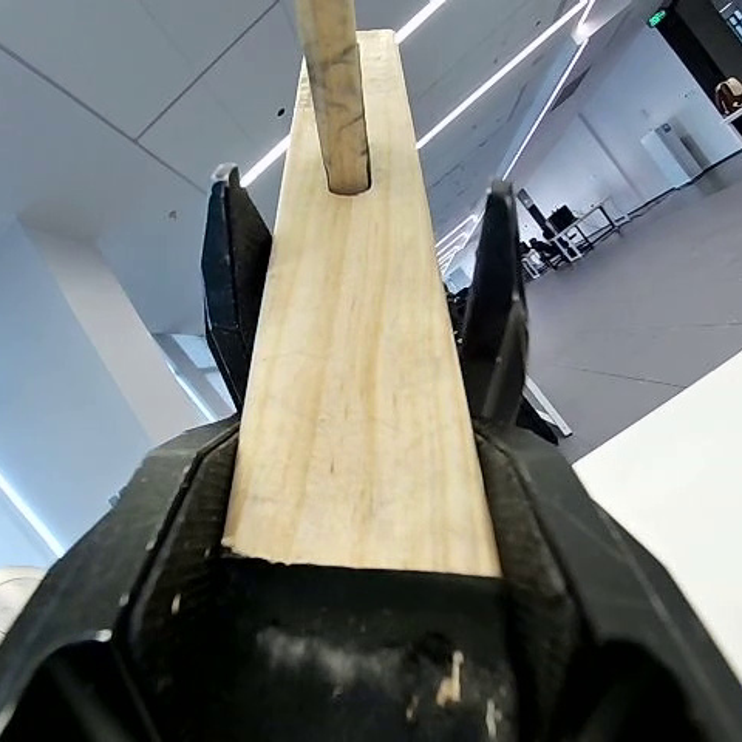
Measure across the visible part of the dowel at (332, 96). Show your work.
Physical span: about 1.1 cm
Edges: (313, 98), (362, 93)
Span in pixels = sqrt((362 - 313)^2 + (98 - 93)^2) = 49 px
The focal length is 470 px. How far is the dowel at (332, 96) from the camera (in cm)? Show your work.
Depth = focal length * physical span / span in pixels = 470 * 1.1 / 49 = 10.6 cm
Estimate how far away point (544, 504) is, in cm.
6.2
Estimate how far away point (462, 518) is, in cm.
7.0
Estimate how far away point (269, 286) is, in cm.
10.4
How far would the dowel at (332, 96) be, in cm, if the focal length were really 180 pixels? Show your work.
Depth = focal length * physical span / span in pixels = 180 * 1.1 / 49 = 4.0 cm
